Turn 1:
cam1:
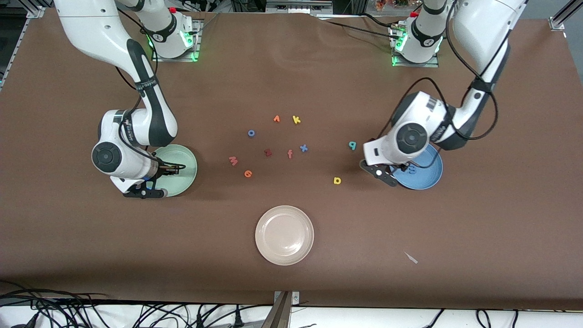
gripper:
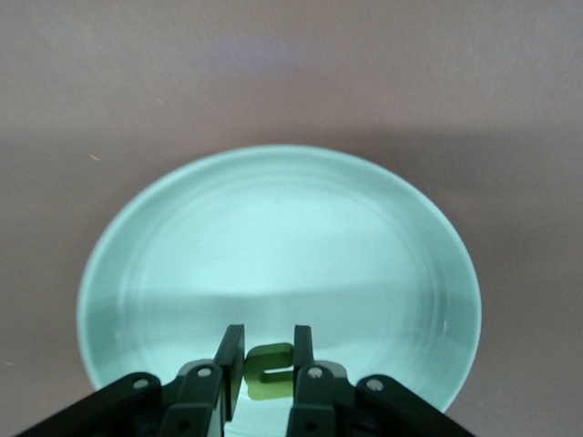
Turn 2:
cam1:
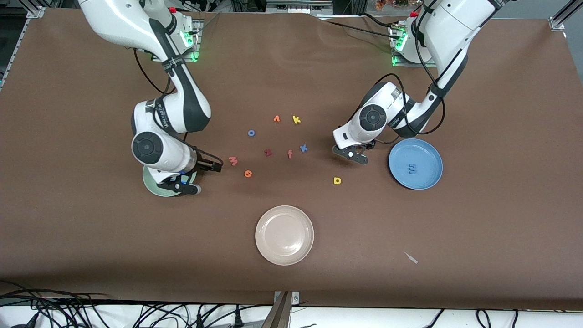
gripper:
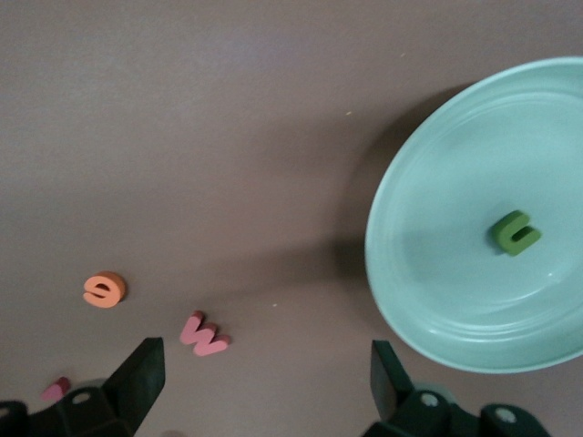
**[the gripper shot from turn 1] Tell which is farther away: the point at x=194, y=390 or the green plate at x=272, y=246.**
green plate at x=272, y=246

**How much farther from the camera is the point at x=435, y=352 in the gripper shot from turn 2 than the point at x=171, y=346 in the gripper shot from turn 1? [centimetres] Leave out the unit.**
4.0

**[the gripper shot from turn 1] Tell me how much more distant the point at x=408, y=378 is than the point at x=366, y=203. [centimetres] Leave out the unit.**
3.3

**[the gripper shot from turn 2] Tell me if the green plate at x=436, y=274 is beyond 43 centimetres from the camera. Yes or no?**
No

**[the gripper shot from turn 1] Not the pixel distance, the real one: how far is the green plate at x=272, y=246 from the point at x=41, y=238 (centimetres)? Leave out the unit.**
12.2

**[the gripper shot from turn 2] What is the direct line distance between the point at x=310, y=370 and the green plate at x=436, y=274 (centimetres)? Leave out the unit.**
12.3

